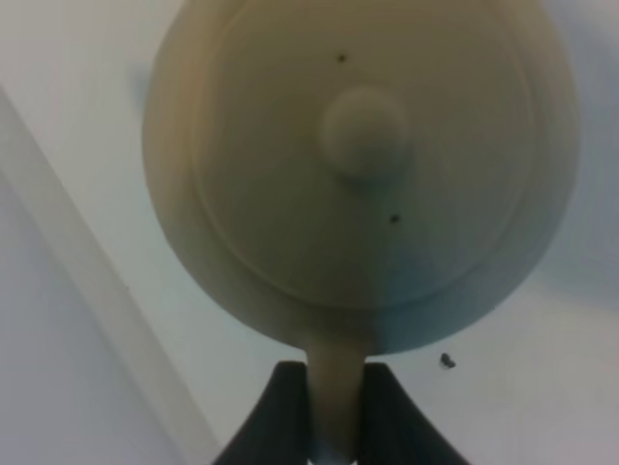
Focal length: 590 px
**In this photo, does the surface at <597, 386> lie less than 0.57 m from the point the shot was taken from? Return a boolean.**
true

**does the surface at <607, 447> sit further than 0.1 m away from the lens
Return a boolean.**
true

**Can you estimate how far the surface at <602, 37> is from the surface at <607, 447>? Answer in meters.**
approximately 0.167 m

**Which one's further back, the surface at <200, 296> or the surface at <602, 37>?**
the surface at <200, 296>

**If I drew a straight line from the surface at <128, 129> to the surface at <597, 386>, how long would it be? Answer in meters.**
approximately 0.223 m

